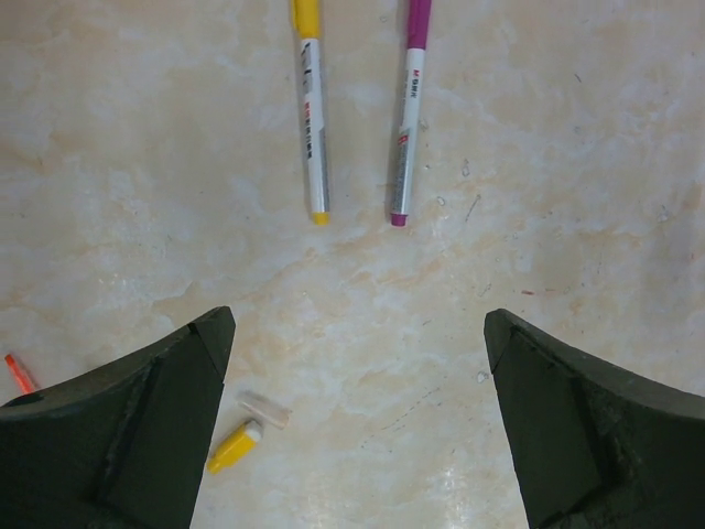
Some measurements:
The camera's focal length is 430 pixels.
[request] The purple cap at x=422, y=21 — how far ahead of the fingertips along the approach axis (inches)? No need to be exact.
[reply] Approximately 7 in
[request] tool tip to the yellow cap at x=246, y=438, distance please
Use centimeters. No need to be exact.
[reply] Approximately 17 cm
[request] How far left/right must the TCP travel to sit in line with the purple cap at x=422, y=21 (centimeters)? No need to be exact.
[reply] 3 cm right
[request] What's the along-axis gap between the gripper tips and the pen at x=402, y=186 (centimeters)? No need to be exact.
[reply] Approximately 12 cm
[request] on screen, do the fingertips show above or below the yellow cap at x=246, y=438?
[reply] Above
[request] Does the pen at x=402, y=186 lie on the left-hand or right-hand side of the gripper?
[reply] Right
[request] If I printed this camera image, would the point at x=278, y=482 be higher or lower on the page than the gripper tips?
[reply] Lower
